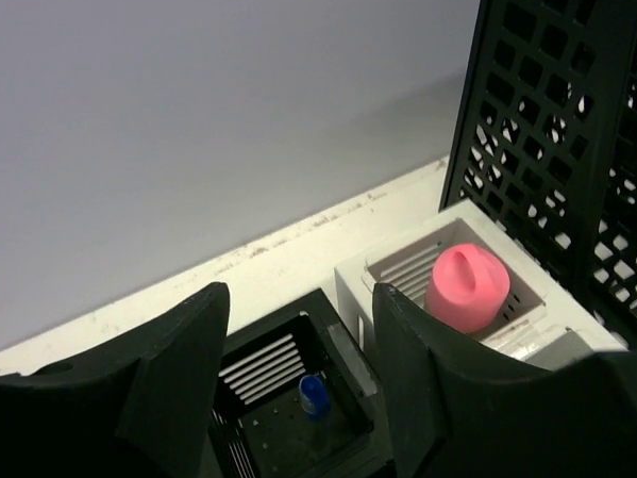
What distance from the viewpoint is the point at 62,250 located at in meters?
0.346

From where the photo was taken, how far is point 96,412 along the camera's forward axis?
6.2 centimetres

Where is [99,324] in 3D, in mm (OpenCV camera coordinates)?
(-214, 83, 400)

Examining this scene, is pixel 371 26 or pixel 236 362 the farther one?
pixel 371 26

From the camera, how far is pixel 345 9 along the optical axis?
12.10 inches

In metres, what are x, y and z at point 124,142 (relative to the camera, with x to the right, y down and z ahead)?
(-0.143, -0.071, 0.305)

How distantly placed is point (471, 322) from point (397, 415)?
0.131 m

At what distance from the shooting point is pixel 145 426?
0.079 m

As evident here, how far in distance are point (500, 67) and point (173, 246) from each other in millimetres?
309

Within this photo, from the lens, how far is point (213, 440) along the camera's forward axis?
211 mm

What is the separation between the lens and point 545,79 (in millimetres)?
217

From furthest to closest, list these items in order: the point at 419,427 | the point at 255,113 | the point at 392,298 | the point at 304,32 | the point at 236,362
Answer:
the point at 255,113 → the point at 304,32 → the point at 236,362 → the point at 392,298 → the point at 419,427

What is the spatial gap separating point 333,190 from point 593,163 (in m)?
0.261

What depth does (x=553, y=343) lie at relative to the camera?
0.721 feet

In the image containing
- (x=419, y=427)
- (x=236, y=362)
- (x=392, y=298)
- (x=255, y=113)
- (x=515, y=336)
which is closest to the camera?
(x=419, y=427)

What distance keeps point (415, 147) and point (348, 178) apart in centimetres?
8.1

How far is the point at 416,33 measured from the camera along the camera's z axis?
349mm

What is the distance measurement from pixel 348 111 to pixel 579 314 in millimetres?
246

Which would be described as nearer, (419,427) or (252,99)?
(419,427)

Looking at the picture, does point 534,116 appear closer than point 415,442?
No

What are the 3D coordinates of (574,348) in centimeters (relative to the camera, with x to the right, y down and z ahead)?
(13.8, 5.9, 22.2)

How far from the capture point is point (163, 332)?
0.317ft

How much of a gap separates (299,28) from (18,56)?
0.179 meters
